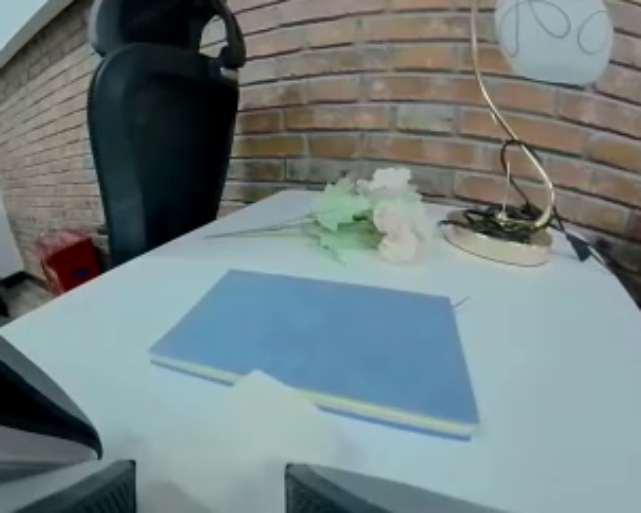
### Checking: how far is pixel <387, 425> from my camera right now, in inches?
6.6

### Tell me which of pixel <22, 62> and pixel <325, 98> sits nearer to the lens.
pixel <325, 98>

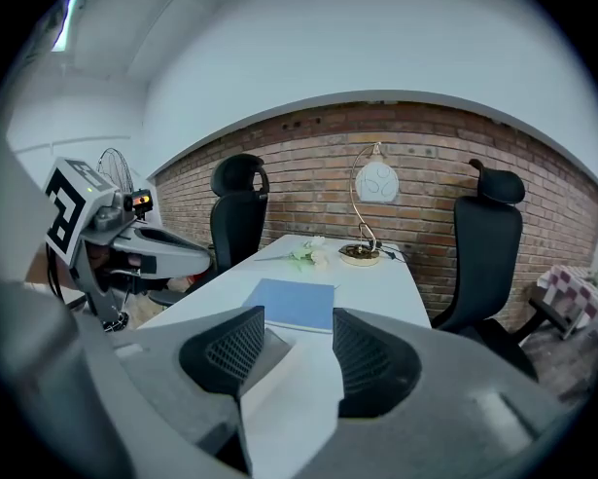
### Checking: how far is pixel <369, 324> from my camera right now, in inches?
3.0

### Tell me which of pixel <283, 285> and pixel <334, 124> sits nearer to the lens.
pixel <283, 285>

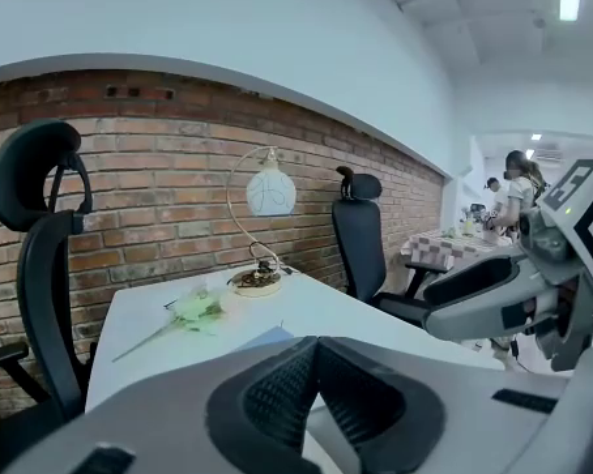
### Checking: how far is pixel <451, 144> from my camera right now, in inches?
76.3

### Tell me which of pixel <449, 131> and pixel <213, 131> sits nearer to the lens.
pixel <213, 131>

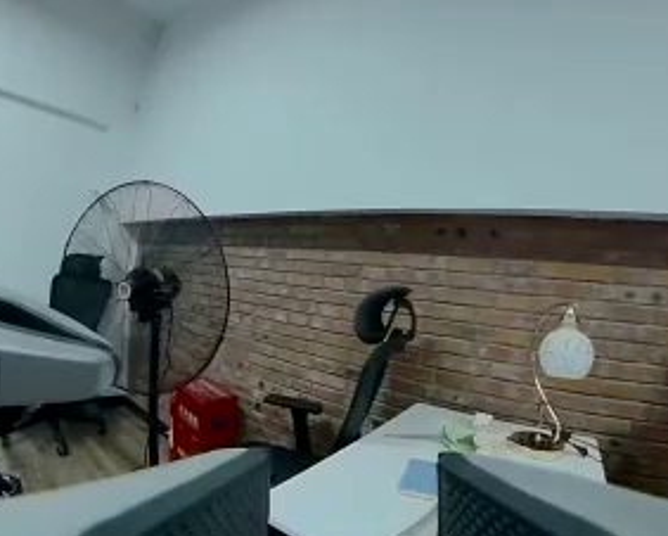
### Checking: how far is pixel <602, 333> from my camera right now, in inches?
36.0

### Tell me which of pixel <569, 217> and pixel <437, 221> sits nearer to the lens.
pixel <569, 217>

